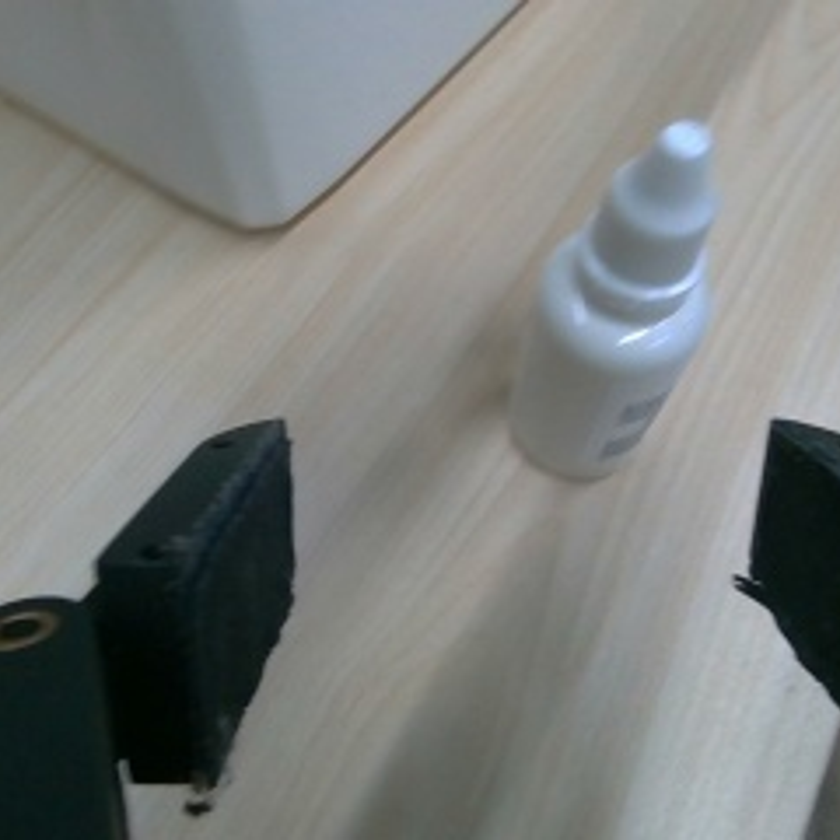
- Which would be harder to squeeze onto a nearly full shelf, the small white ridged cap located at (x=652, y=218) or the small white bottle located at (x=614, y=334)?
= the small white bottle
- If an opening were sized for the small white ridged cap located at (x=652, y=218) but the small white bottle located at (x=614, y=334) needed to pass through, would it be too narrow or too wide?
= too narrow
